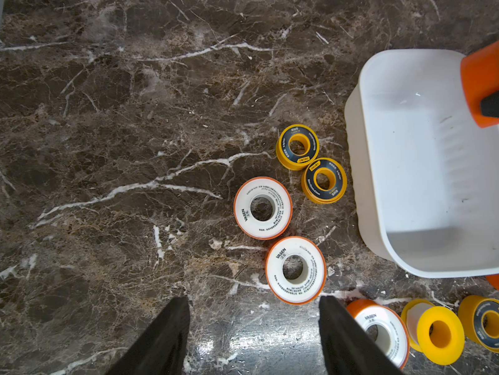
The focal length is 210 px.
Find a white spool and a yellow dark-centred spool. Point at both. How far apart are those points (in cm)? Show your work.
White spool: at (266, 188), depth ≈ 26.0 cm
Yellow dark-centred spool: at (297, 132), depth ≈ 28.1 cm
Offset in the image plane ≈ 8.2 cm
Depth offset = 28.1 - 26.0 = 2.1 cm
Straight-line distance = √(offset in the image plane² + depth offset²) = √(8.2² + 2.1²) = 8.5 cm
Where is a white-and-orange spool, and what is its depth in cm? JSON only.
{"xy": [370, 314], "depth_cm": 24.1}
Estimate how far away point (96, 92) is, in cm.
29.3
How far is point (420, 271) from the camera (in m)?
0.210
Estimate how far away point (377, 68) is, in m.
0.255
